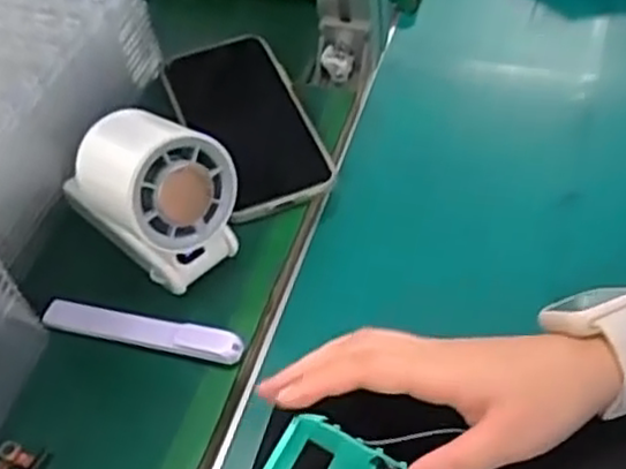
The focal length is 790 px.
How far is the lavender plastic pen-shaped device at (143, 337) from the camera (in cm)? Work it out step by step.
Edge pixels: (46, 310), (243, 352)
True size ~ 10.8 cm
Apparent size = sqrt((243 - 46)**2 + (352 - 310)**2) = 201 px
Distance from the camera = focal length * true size / apparent size = 790 * 10.8 / 201 = 42.4 cm
